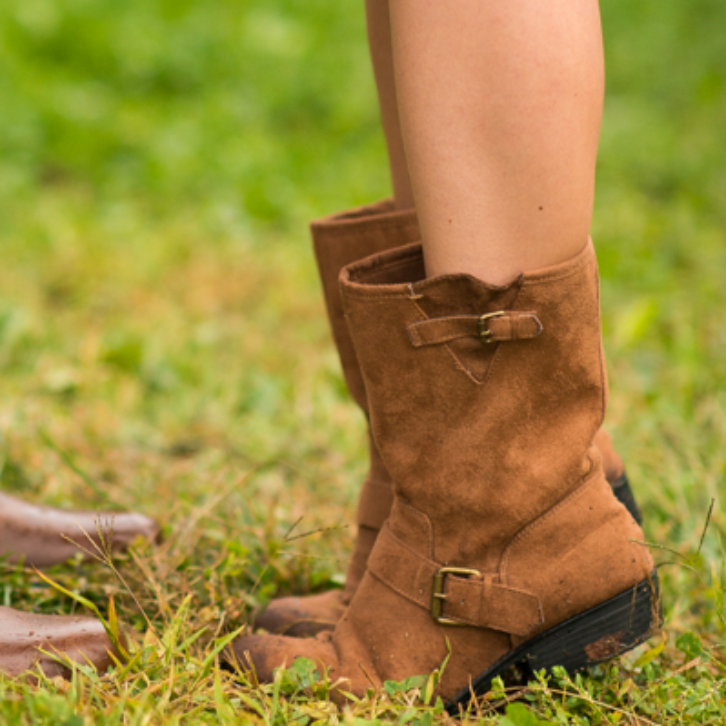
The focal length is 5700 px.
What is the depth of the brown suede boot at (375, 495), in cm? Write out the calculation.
Edge pixels: (334, 213), (331, 625)
Actual size ≈ 25.8 cm
Size in the image = √((334 − 331)² + (625 − 213)²) = 412 px
Depth = focal length × actual size ÷ size in the image = 5700 × 25.8 ÷ 412 = 356.9 cm
